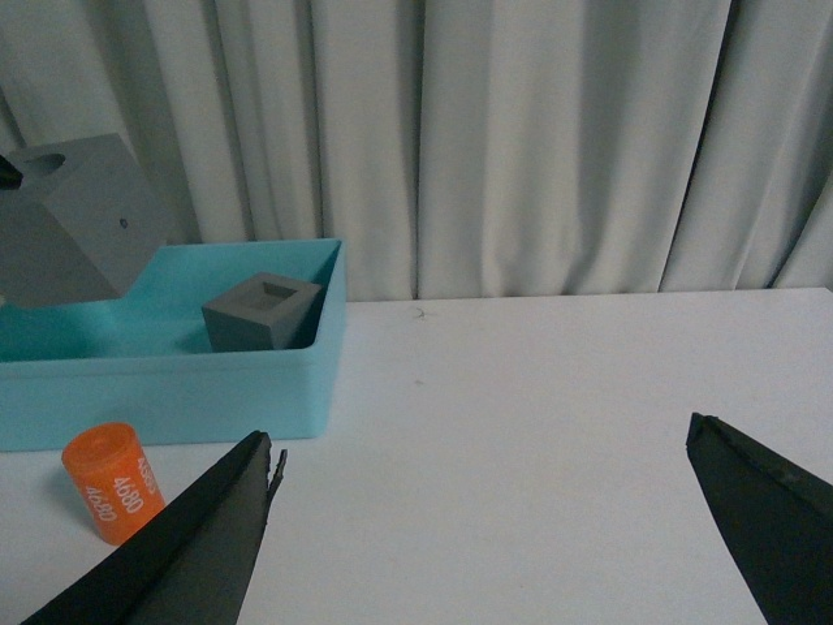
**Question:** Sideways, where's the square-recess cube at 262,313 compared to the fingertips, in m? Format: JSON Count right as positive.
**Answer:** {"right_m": -0.160}

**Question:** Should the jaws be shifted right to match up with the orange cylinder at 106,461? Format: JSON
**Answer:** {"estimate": false}

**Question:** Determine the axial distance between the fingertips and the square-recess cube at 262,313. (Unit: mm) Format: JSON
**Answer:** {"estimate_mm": 359}

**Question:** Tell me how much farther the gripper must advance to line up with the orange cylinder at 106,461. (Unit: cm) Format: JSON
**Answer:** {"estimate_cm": 17.5}

